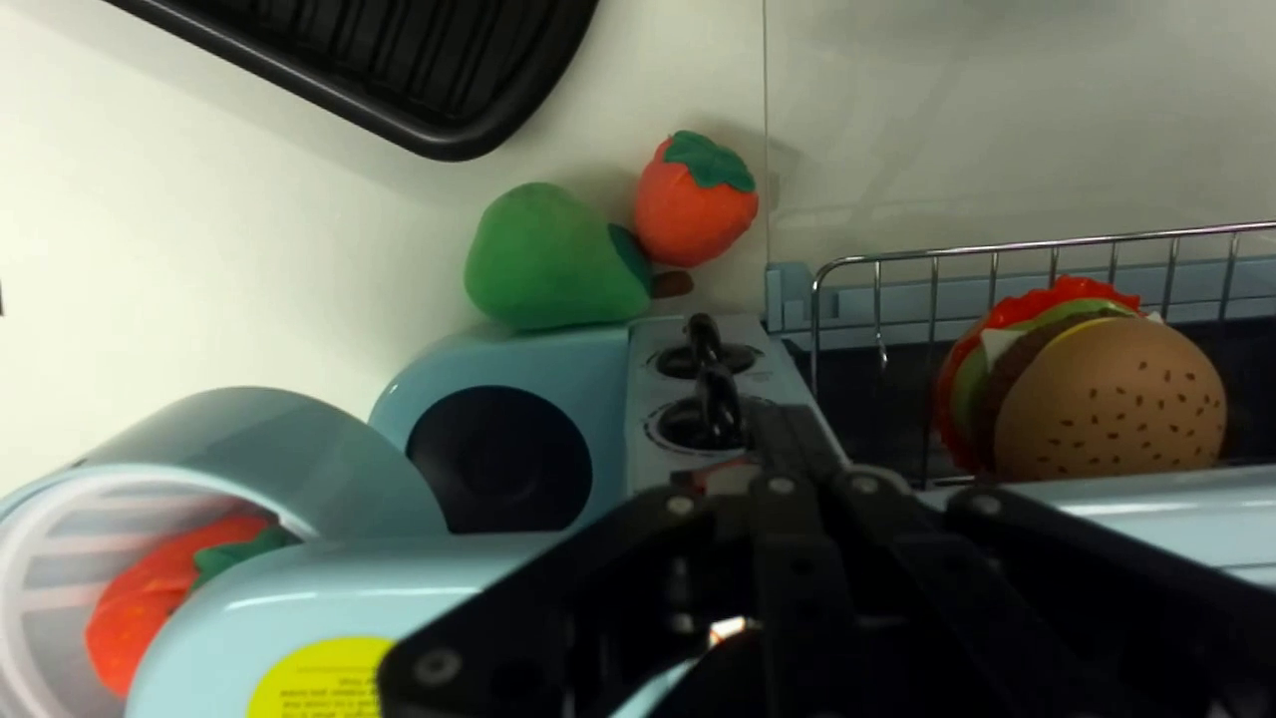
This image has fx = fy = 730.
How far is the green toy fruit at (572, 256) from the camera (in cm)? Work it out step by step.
Actual span ≈ 7.5 cm
Edge pixels: (469, 256), (643, 256)
Span in the image = 643 - 469 = 174 px
Depth = focal length × actual span / span in the image = 730 × 7.5 / 174 = 31.5 cm
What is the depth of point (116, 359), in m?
0.374
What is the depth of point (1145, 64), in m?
0.317
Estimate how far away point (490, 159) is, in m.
0.337
